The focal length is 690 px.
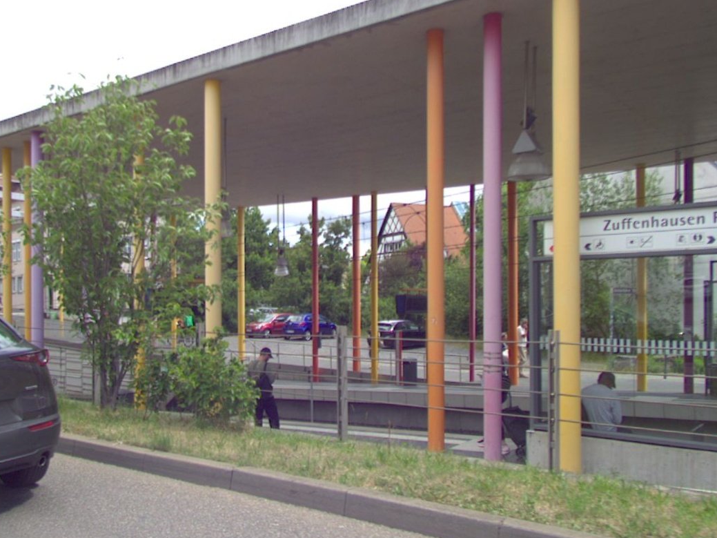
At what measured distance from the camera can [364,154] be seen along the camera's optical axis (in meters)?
18.3

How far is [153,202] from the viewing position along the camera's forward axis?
8119 millimetres

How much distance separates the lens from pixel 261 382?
6511 millimetres

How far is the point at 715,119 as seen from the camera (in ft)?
50.1

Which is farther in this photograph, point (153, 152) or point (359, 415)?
point (359, 415)

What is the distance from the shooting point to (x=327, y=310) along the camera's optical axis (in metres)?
46.8

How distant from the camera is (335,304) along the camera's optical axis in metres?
46.0

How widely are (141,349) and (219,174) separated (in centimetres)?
507

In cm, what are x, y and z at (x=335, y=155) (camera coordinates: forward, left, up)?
(1839, 67, 289)

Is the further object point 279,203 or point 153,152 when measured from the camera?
point 279,203

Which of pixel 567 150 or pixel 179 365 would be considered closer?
pixel 179 365

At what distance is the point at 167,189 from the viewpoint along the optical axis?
8135mm

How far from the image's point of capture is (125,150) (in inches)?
298

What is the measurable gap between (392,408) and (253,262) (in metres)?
44.7

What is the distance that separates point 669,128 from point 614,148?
1.93 m

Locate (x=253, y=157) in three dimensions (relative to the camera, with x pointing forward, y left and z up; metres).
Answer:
(18.55, 2.86, 2.92)

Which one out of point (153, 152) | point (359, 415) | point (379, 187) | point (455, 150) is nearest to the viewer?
point (153, 152)

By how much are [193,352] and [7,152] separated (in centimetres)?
1195

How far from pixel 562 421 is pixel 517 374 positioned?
14318mm

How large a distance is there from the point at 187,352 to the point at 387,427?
15.5m

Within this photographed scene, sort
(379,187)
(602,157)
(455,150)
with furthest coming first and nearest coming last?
(379,187) → (602,157) → (455,150)

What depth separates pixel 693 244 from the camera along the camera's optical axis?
808 centimetres

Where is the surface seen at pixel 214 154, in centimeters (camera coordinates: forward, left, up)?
(1147, 244, 188)
